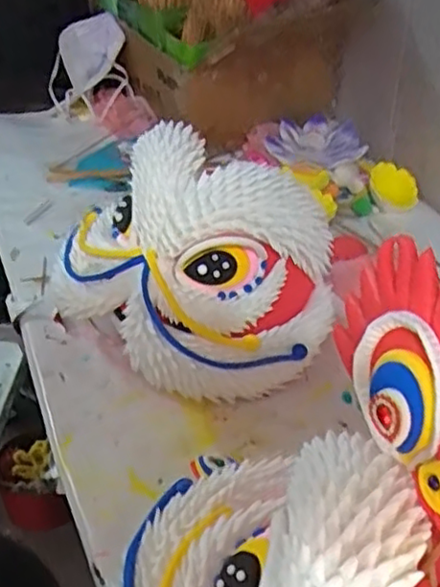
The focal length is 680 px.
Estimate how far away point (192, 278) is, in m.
0.438
